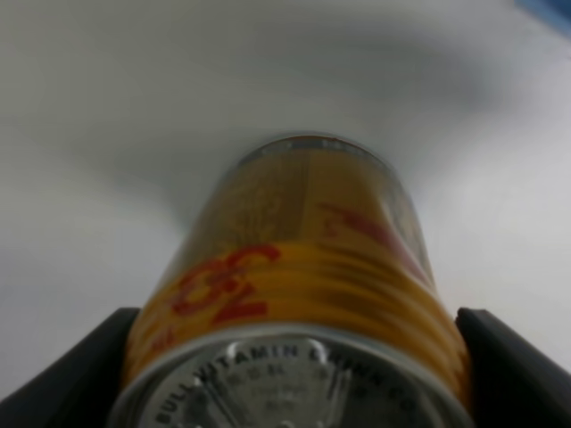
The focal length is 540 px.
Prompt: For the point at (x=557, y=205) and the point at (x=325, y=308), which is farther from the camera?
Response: the point at (x=557, y=205)

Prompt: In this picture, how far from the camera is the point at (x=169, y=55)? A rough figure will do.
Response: 0.15 m

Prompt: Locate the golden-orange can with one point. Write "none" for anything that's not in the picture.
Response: (x=299, y=268)

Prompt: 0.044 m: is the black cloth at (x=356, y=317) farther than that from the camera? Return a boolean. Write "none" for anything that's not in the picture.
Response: none

